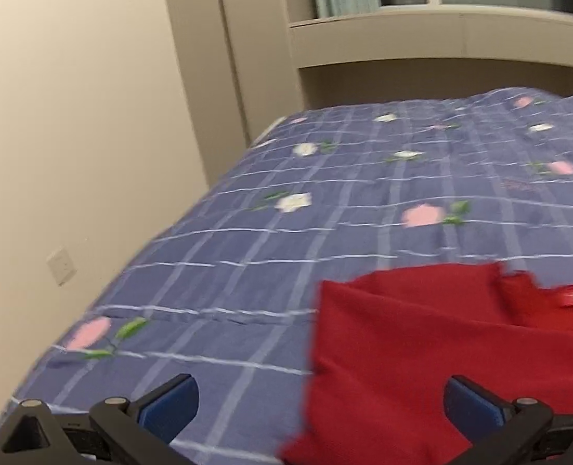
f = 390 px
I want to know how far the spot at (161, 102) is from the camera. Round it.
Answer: 5 feet
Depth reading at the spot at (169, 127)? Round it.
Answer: 5 feet
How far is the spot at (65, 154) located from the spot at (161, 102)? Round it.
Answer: 2 feet
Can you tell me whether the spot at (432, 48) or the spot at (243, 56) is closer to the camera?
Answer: the spot at (432, 48)
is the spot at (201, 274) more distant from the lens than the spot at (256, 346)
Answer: yes
